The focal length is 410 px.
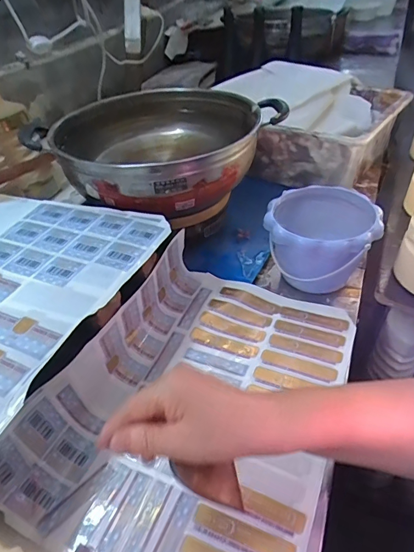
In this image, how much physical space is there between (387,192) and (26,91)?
968 millimetres

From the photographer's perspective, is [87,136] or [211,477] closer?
[211,477]

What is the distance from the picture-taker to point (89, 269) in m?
0.48

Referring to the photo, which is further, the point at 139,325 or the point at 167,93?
the point at 167,93

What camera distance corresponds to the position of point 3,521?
382 mm

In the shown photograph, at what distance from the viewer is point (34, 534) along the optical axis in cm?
38.9

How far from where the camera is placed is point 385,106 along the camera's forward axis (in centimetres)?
105.5

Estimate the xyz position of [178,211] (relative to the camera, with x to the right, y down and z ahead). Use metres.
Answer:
(-0.043, -0.097, 0.616)

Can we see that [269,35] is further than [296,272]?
Yes

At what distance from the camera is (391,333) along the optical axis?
652 mm

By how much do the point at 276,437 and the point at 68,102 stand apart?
128.0 cm

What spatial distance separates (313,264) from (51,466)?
39.8cm

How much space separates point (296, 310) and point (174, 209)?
0.762ft

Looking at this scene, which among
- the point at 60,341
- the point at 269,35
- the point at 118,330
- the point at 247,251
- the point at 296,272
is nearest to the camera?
the point at 60,341

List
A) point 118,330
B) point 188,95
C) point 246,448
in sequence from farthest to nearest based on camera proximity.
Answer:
point 188,95
point 118,330
point 246,448

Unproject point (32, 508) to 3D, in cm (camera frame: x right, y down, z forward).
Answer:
(-17.1, 22.8, 40.0)

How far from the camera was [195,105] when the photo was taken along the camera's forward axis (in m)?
0.80

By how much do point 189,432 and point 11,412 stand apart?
0.529ft

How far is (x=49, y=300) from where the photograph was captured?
44.6 centimetres

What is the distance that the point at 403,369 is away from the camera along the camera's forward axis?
0.67m

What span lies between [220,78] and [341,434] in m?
1.23

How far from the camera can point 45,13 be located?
1.09 meters

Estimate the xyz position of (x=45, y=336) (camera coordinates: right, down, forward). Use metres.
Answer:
(-0.160, 0.060, 0.408)
